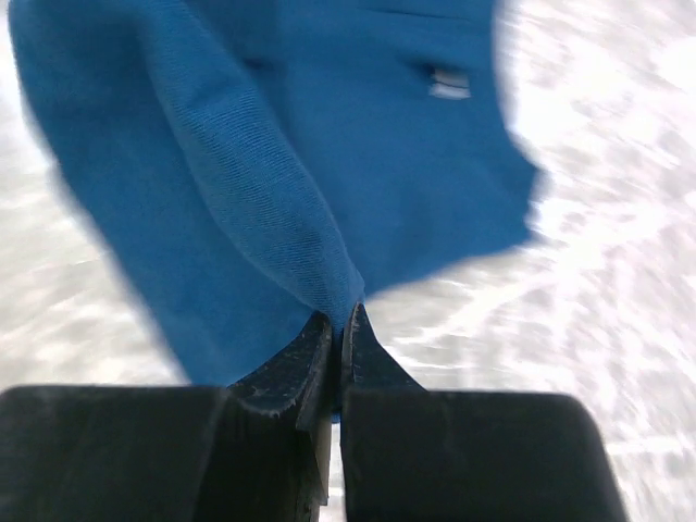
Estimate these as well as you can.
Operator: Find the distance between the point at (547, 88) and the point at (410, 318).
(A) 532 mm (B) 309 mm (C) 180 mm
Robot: (C) 180 mm
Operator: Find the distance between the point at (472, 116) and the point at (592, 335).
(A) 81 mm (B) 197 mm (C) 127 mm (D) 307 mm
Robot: (B) 197 mm
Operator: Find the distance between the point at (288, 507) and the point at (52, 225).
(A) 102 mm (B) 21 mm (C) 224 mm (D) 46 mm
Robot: (C) 224 mm
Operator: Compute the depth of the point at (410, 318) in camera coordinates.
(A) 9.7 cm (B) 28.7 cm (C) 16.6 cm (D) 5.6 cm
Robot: (B) 28.7 cm
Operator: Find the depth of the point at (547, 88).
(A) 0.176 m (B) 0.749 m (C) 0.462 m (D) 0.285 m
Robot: (D) 0.285 m
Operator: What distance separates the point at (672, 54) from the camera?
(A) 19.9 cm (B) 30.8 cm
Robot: (B) 30.8 cm
